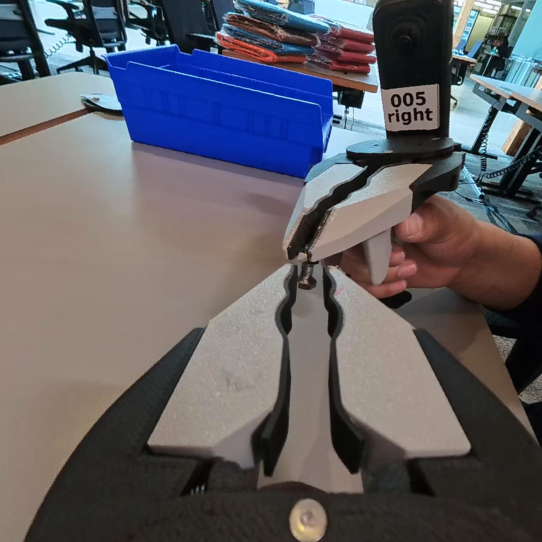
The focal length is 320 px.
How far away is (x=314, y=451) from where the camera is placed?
0.18 metres

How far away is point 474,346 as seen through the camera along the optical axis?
25.3cm

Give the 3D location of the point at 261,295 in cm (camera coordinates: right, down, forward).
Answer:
(-0.2, 0.9, 11.0)

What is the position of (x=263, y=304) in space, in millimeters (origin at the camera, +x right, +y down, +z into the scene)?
(-2, 11, 105)

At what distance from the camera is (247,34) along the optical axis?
1584mm

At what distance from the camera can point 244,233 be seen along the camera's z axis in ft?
1.17

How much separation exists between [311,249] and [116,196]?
1.054 feet

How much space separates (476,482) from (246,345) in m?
0.06

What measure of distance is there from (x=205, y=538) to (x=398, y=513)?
0.098 feet

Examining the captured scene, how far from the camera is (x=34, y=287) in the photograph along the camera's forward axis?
26.9 centimetres

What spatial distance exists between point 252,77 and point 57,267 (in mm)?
492

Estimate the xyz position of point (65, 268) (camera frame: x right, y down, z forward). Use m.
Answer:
(-0.165, 0.000, 0.289)

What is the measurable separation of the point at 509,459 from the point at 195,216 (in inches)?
14.10

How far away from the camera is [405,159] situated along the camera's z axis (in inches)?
7.72

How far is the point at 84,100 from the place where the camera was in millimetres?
632

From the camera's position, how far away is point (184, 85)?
44.6 cm

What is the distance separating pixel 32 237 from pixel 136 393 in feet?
0.99

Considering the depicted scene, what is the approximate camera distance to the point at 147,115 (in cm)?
48.8
